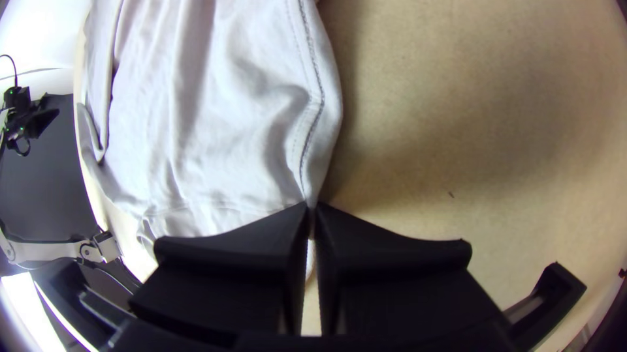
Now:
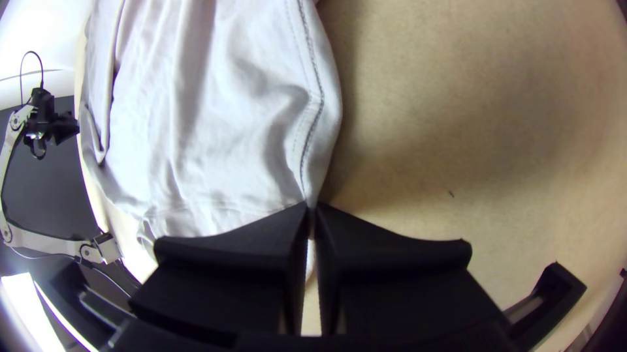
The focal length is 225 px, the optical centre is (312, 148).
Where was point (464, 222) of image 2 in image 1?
[463, 222]
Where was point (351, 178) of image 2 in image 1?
[351, 179]
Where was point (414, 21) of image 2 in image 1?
[415, 21]
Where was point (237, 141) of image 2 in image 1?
[237, 141]
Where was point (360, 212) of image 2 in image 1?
[360, 212]
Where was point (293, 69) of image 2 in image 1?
[293, 69]
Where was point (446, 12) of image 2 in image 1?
[447, 12]
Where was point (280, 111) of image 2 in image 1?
[280, 111]
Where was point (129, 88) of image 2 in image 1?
[128, 87]
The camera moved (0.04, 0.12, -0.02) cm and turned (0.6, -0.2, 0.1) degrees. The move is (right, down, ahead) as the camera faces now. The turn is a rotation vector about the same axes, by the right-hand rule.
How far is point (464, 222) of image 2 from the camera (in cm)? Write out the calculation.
Match in image 1: (463, 222)
Lens distortion: too large to triangulate
Depth: about 8.7 cm
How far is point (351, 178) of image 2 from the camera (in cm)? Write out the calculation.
Match in image 1: (351, 179)
Lens distortion: small
Corrected for the turn = (351, 179) rotated by (-0.6, 0.2, -0.1) degrees = (352, 181)
Shift in y = 181 - 178 = 3 px, too small to triangulate
Depth: about 10.6 cm
